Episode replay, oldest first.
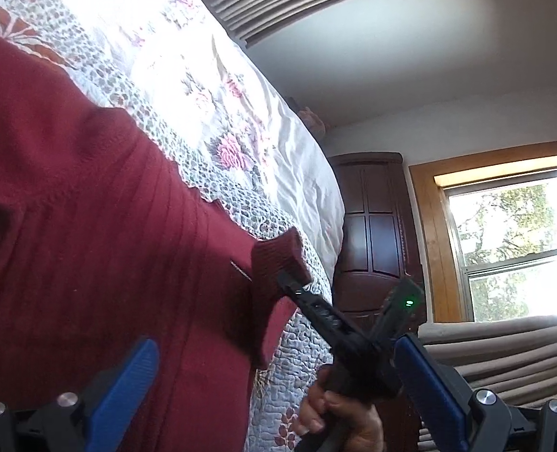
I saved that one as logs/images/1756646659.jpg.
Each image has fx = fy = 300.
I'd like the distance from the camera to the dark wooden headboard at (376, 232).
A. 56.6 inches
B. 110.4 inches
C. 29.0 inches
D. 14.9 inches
A. 56.6 inches
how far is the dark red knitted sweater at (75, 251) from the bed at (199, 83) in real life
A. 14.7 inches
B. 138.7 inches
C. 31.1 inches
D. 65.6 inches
C. 31.1 inches
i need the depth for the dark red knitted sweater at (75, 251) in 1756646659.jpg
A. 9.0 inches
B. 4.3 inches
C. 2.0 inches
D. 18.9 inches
A. 9.0 inches
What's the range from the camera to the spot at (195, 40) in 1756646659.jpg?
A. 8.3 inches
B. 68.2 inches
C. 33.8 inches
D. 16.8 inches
C. 33.8 inches
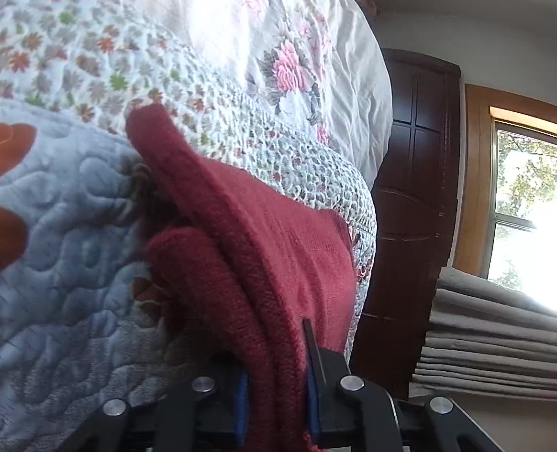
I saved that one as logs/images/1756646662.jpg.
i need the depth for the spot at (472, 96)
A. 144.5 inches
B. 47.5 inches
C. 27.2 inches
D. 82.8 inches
B. 47.5 inches
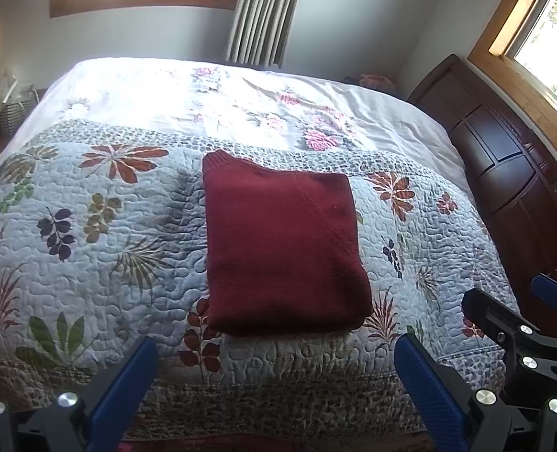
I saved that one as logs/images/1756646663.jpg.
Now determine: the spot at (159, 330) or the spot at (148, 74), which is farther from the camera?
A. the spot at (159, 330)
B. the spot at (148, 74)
B. the spot at (148, 74)
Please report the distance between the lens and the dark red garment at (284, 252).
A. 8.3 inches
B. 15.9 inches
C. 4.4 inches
B. 15.9 inches
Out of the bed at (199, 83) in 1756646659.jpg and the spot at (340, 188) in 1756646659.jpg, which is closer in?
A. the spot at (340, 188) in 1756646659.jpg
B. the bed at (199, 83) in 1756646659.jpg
B. the bed at (199, 83) in 1756646659.jpg
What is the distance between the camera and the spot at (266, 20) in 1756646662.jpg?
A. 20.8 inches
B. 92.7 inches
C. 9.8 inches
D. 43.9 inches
A. 20.8 inches
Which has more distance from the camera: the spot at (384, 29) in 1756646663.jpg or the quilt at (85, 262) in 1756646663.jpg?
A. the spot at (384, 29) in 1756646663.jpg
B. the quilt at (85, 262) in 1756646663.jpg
A. the spot at (384, 29) in 1756646663.jpg
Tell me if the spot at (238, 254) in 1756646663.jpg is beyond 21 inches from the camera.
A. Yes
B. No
B. No
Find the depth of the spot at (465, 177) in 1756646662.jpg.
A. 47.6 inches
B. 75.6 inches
A. 47.6 inches
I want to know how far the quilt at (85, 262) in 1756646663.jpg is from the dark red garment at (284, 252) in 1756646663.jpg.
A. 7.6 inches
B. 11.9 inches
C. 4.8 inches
B. 11.9 inches
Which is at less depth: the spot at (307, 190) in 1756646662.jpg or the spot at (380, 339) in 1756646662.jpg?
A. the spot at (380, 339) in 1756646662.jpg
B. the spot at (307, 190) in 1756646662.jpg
B. the spot at (307, 190) in 1756646662.jpg
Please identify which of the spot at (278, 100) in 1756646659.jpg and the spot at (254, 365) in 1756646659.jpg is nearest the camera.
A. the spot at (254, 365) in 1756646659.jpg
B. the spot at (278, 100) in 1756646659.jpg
A. the spot at (254, 365) in 1756646659.jpg
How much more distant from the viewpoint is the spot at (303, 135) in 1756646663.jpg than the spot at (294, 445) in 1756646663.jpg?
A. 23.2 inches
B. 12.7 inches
A. 23.2 inches
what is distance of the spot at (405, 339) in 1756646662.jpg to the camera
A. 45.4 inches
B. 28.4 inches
A. 45.4 inches
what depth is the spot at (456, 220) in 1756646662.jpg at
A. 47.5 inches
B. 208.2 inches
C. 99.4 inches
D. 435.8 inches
A. 47.5 inches
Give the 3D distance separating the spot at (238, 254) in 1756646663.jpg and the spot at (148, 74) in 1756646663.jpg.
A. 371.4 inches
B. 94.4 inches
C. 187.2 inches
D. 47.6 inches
D. 47.6 inches
